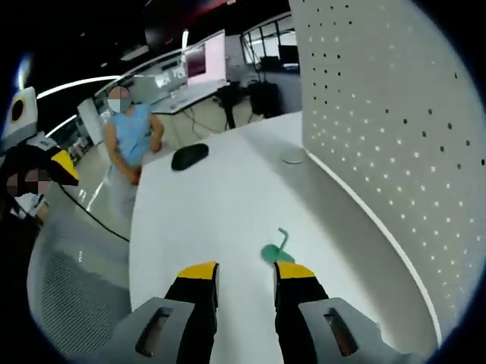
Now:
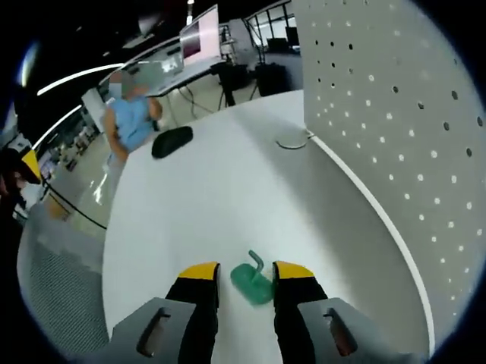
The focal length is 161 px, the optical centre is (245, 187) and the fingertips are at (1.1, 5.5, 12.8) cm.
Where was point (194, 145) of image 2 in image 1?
[210, 160]
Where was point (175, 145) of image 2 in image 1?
[193, 159]
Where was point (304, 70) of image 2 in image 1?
[303, 92]
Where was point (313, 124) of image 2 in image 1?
[309, 142]
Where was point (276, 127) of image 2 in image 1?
[279, 146]
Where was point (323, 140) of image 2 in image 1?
[317, 157]
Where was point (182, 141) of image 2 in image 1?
[199, 156]
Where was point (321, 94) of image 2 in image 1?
[316, 112]
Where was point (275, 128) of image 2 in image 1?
[278, 147]
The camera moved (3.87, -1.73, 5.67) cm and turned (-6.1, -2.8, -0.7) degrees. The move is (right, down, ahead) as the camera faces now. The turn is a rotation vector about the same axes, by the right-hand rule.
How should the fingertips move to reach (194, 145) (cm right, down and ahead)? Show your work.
Match in image 1: (210, 160)
Lens distortion: too large to triangulate
Estimated depth: about 29.5 cm
Right of the camera: about -10.1 cm
Down from the camera: about -8.3 cm
From the fingertips = (right, down, depth) - fingertips = (-10.1, -8.3, 29.5) - (1.1, 5.5, 12.8) = (-11.2, -13.8, 16.7) cm
Between the fingers? no
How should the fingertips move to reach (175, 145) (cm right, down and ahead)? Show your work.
Match in image 1: (193, 159)
Lens distortion: too large to triangulate
Estimated depth: about 29.5 cm
Right of the camera: about -14.3 cm
Down from the camera: about -8.6 cm
From the fingertips = (right, down, depth) - fingertips = (-14.3, -8.6, 29.5) - (1.1, 5.5, 12.8) = (-15.4, -14.1, 16.7) cm
Between the fingers? no
